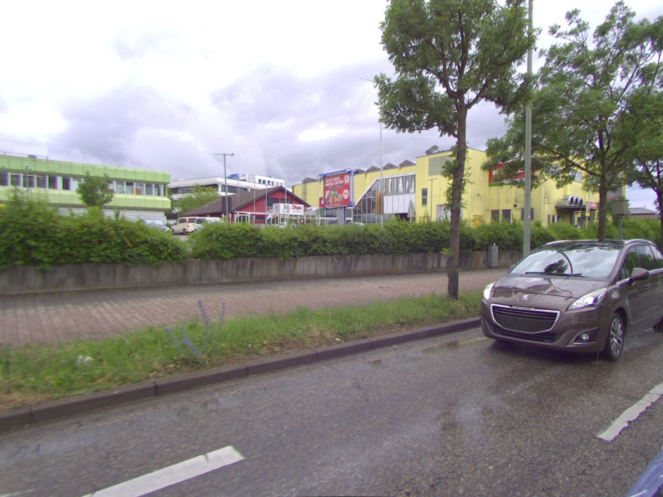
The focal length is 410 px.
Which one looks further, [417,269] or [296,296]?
[417,269]

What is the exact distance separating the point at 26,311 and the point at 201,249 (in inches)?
178

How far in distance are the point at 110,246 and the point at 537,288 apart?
9.18 m

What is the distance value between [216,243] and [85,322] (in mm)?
5205

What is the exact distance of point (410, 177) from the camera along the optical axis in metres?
54.5

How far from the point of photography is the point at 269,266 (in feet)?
41.4

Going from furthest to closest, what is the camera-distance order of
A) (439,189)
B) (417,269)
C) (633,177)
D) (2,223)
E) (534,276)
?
(439,189)
(633,177)
(417,269)
(2,223)
(534,276)

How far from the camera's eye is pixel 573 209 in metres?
49.0

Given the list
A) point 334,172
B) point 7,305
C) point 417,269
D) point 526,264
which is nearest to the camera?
point 526,264

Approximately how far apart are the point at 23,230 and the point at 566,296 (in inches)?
403

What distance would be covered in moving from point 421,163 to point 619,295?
49476mm

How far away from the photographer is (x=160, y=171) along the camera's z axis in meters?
53.9

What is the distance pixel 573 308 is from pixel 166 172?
5596cm

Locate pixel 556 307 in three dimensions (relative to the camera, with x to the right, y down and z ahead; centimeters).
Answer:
(291, 73, 522)

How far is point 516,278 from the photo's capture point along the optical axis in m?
6.14

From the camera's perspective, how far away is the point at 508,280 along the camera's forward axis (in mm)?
6169

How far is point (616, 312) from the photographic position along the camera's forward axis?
502 centimetres

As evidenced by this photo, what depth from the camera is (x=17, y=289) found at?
8955 millimetres

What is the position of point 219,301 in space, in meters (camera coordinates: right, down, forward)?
(-2.34, 1.07, 8.73)

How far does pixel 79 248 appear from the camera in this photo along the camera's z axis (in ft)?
31.4

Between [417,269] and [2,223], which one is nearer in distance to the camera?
[2,223]

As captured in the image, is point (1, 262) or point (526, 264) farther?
point (1, 262)

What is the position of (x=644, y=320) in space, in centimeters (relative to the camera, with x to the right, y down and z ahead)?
(452, 100, 578)
